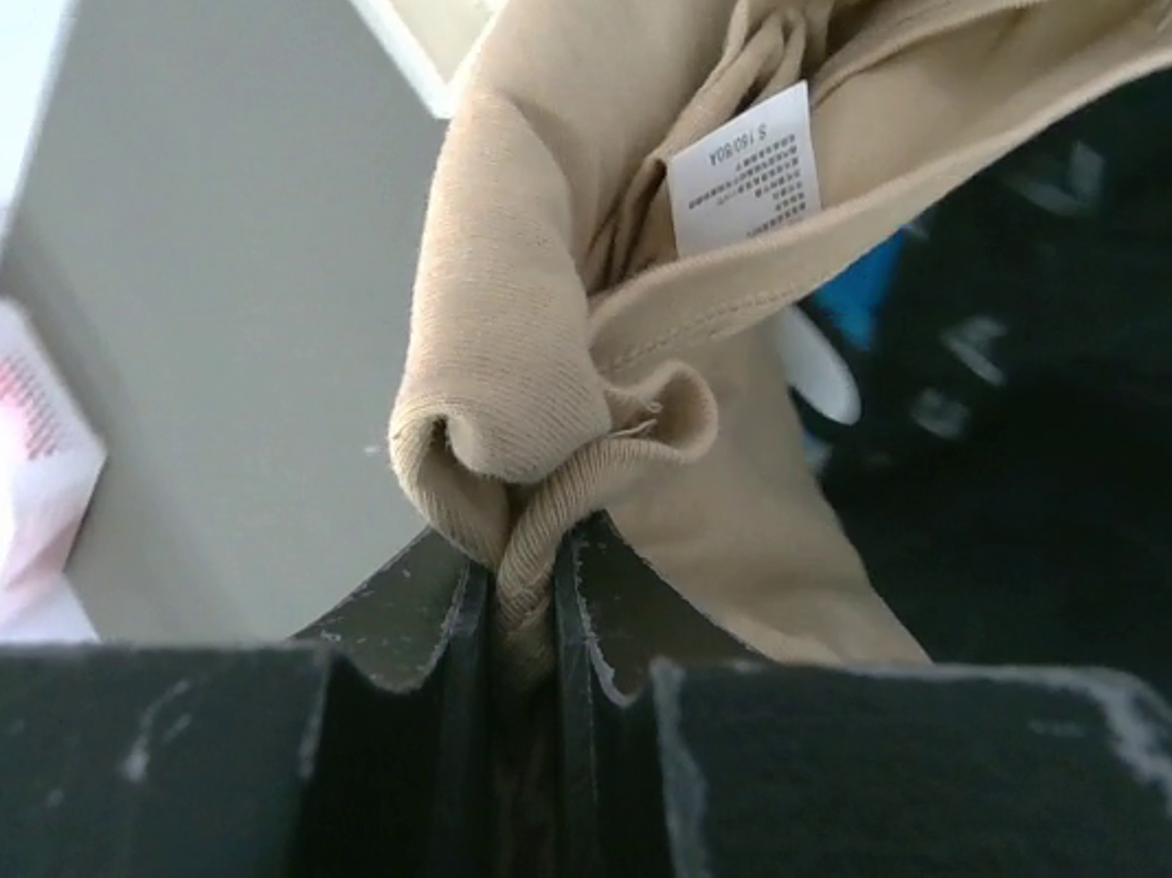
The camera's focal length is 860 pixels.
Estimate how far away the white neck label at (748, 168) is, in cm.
16.7
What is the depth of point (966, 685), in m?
0.033
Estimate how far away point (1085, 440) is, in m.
0.262
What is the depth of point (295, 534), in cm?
60.3
